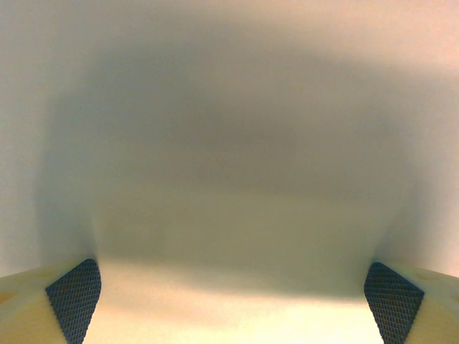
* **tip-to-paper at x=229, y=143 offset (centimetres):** left: 0, up: 4, forward: 1
